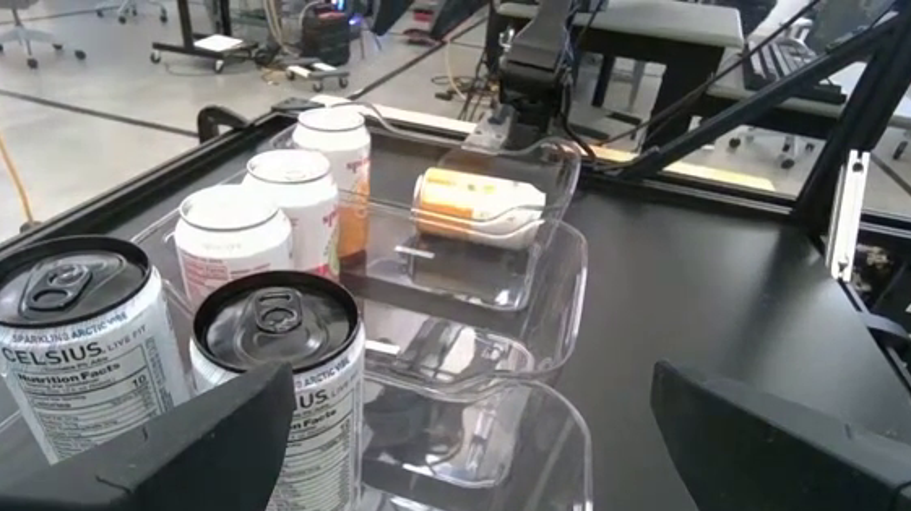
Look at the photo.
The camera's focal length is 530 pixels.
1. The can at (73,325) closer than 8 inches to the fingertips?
Yes
